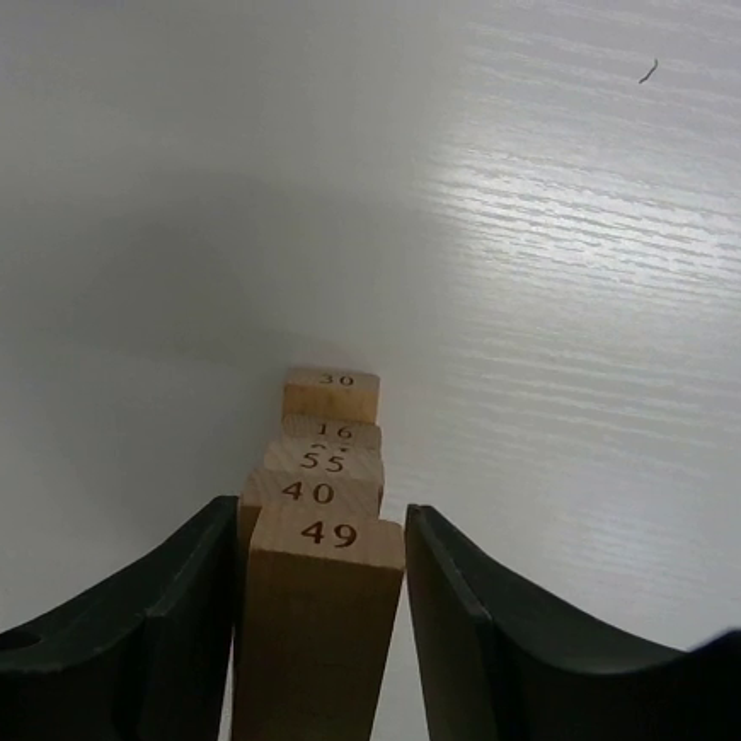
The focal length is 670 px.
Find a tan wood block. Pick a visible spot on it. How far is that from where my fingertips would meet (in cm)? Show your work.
Where the fingertips would meet: pixel (318, 514), depth ≈ 14.9 cm
Tan wood block: pixel (324, 569), depth ≈ 10.1 cm
Forward = object depth - fingertip depth = 10.1 - 14.9 = -4.8 cm
Right of the fingertips ≈ 0.2 cm
Down from the fingertips ≈ 0.2 cm
Total distance = √(forward² + right² + down²) = √((-4.8)² + 0.2² + 0.2²) = 4.8 cm
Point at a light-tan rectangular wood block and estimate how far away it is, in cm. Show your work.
Position in the image: (321, 392)
Edge pixels: (283, 390), (376, 398)
Apparent span = √((376 - 283)² + (398 - 390)²) = 93 px
Actual span ≈ 2.4 cm
Distance = focal length · actual span / apparent span = 670 · 2.4 / 93 = 17.3 cm
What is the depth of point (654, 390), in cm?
17.8
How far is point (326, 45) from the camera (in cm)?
15.2
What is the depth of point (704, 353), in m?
0.174
